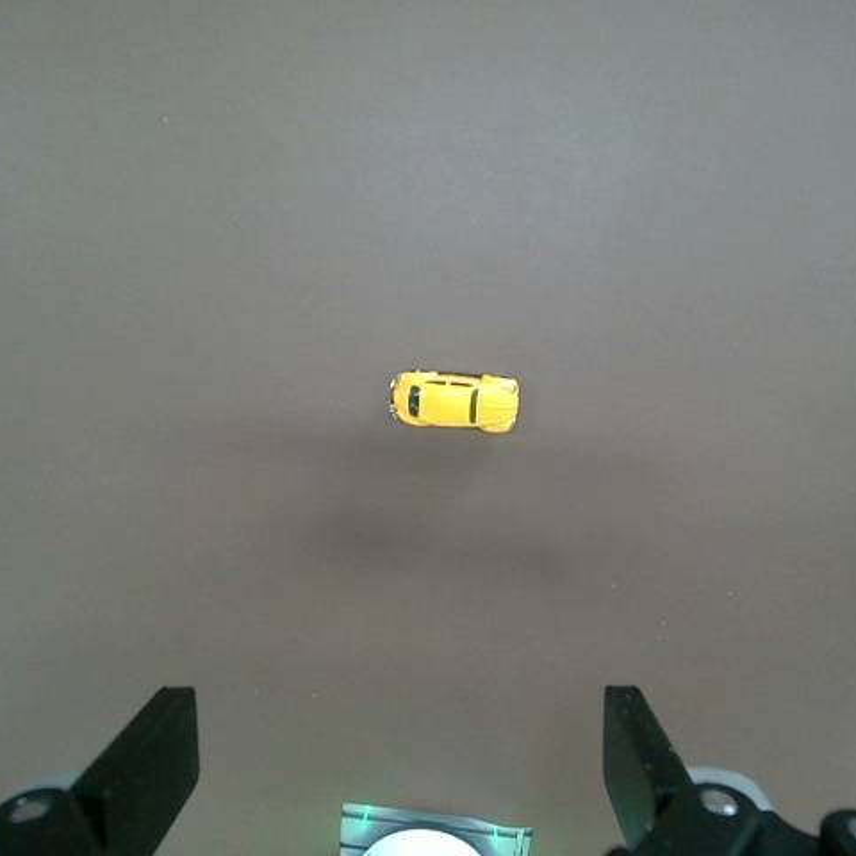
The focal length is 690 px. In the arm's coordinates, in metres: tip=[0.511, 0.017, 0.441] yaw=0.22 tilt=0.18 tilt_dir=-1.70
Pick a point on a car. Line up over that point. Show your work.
Car: at (455, 402)
Where the gripper would land: (464, 379)
Error right in the image ≈ -0.007 m
Error up in the image ≈ -0.017 m
Image right, in the arm's axes = (cos(yaw), sin(yaw)) = (cos(0.22), sin(0.22)) = (0.976, 0.218)
Image up, in the arm's axes = (-sin(yaw), cos(yaw)) = (-0.218, 0.976)
Move = error right · image right + error up · image up = -0.007 · (0.976, 0.218) + (-0.017) · (-0.218, 0.976) = (-0.003, -0.018) m
Target = tip + move = (0.511, 0.017) + (-0.003, -0.018) = (0.508, -0.001) m
Distance to move = √((-0.003)² + (-0.018)²) = 0.018 m
Lined up already (within 0.02 m)? 0.018 < 0.02, so yes
